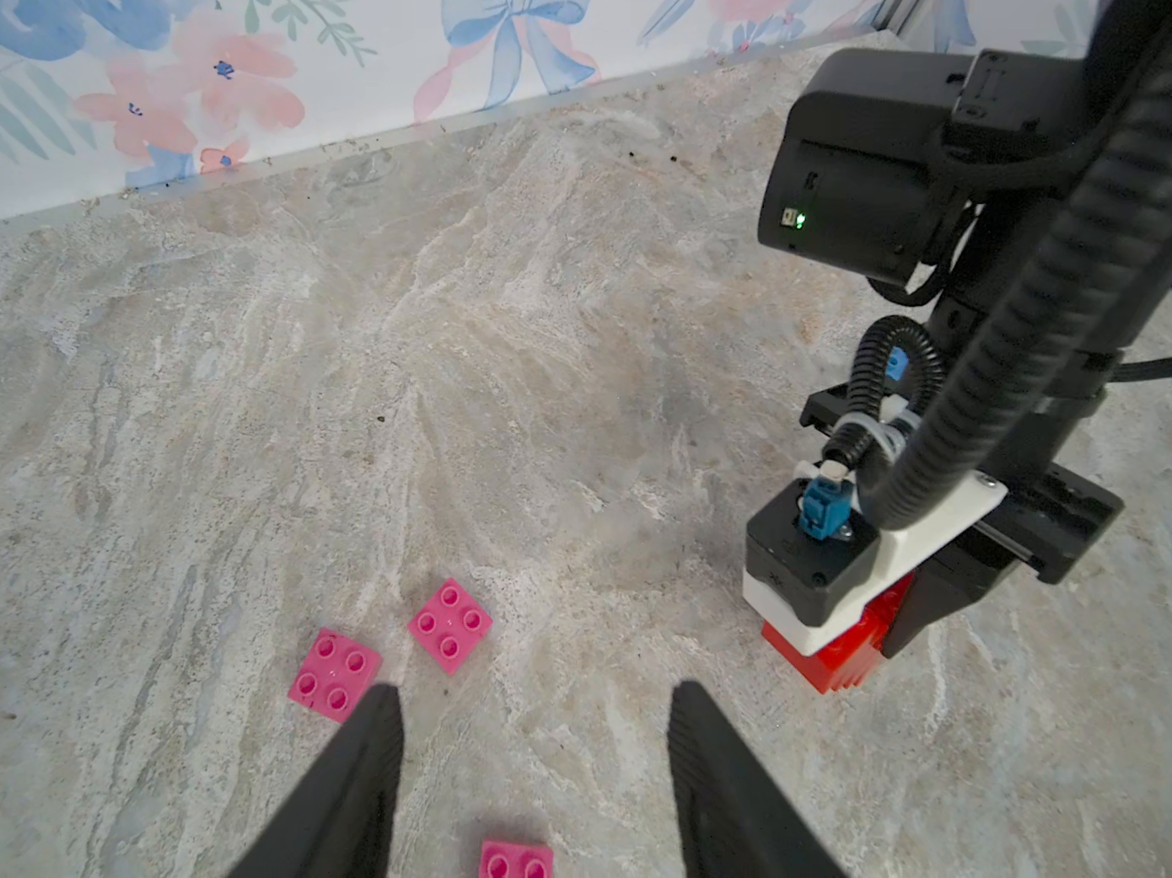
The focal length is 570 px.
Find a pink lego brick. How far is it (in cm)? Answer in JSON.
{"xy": [451, 623], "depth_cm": 28.7}
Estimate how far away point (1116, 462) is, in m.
0.401
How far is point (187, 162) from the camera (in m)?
0.443
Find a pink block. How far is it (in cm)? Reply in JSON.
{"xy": [339, 669], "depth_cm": 27.2}
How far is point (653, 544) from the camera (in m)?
0.337
